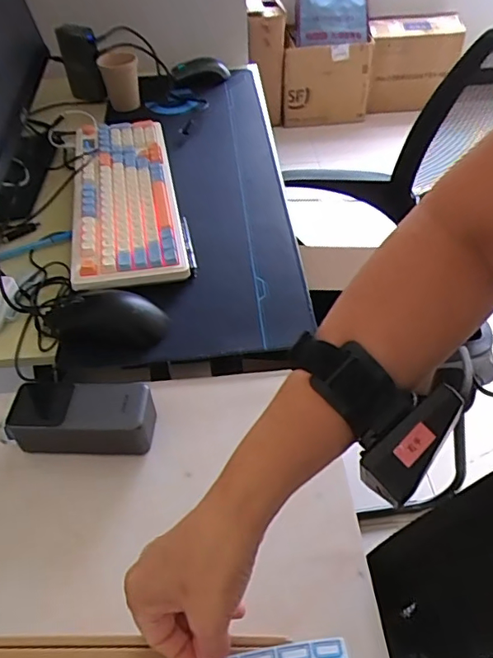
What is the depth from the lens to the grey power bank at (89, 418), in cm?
52.3
